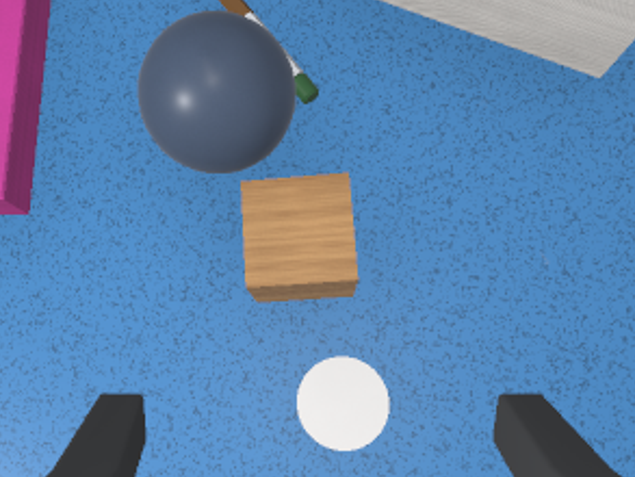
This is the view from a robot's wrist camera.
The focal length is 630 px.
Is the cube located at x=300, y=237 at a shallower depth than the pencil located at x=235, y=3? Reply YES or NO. YES.
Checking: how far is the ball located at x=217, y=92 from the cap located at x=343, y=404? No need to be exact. 11 cm.
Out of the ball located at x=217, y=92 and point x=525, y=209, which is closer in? The ball located at x=217, y=92.
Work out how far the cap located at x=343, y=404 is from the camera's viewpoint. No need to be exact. 22 cm.
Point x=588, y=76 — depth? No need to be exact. 26 cm.
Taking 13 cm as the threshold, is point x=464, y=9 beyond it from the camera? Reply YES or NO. YES.
